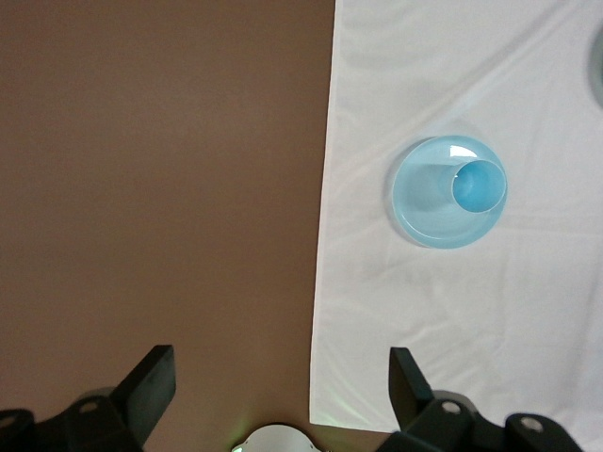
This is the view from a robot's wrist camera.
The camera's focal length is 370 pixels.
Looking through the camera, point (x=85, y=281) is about 66.0 centimetres away.
